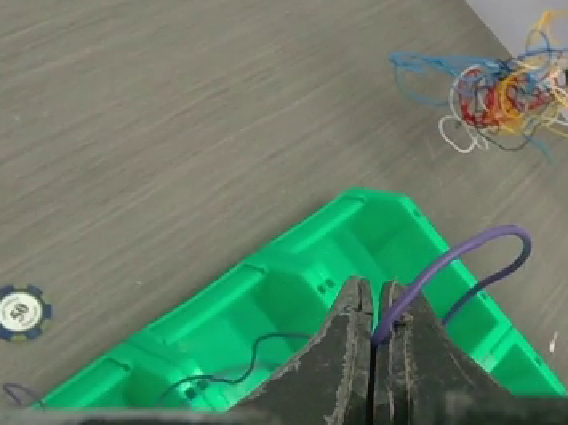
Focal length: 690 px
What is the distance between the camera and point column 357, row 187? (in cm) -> I'd estimate 61.4 centimetres.
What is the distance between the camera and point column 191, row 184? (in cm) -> I'd estimate 59.6 centimetres.
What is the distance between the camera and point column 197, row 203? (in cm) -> I'd estimate 59.0 centimetres.
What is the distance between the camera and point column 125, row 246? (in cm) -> I'd estimate 54.9 centimetres.
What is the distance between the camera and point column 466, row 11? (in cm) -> I'd estimate 86.9 centimetres.
